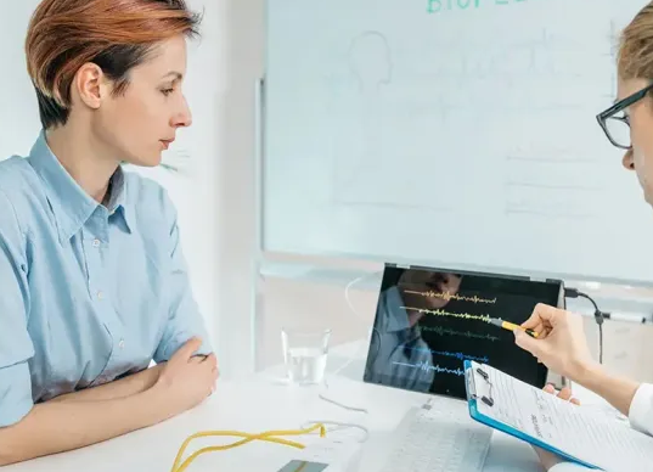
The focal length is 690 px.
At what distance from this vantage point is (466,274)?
4.31 feet

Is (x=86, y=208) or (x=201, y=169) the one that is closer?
(x=86, y=208)

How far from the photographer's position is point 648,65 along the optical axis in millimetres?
776

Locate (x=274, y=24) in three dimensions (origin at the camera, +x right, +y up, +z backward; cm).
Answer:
(-15, 59, -194)

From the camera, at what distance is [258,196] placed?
6.79ft

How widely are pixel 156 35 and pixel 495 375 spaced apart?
30.3 inches

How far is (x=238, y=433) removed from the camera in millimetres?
1011

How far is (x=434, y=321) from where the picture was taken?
51.5 inches

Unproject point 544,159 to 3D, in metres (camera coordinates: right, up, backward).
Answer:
(0.49, 0.17, -1.55)

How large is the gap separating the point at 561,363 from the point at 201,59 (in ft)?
5.46

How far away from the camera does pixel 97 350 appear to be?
1173mm

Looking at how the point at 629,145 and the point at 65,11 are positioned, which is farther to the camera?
the point at 65,11

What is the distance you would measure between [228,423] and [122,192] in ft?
1.48

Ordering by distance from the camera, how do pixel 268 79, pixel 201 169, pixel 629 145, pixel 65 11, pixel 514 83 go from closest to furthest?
pixel 629 145 → pixel 65 11 → pixel 514 83 → pixel 268 79 → pixel 201 169

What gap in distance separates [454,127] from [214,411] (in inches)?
35.8

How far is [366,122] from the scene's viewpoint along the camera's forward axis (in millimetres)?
1809

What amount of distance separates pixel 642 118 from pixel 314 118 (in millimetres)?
1183

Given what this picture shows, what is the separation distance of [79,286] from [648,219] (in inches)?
44.6

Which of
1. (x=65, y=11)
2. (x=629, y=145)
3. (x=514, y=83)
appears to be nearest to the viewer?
(x=629, y=145)

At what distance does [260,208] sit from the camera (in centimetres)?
207

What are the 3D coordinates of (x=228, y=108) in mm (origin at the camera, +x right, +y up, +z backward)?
(-341, 441, -2424)

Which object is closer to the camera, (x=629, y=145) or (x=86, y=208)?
(x=629, y=145)

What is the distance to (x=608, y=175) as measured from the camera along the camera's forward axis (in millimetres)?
1488
